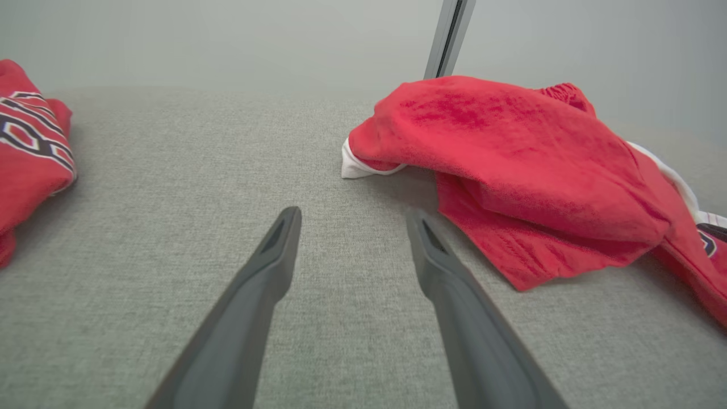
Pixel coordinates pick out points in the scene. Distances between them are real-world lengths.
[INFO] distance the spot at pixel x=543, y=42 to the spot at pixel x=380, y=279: 71.8 cm
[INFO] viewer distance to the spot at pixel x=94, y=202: 16.6 cm
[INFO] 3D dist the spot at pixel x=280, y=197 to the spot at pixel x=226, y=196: 3.5 cm
